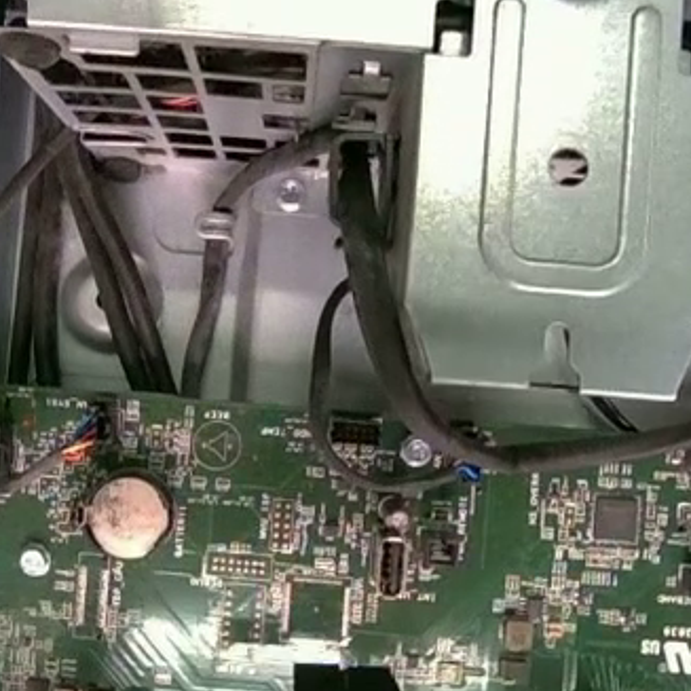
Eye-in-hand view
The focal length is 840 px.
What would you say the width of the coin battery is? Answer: About 22 millimeters, judging by the image.
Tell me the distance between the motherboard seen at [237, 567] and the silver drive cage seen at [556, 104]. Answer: Estimated: 135 millimeters.
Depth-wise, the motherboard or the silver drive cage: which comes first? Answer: The silver drive cage is closer to the camera.
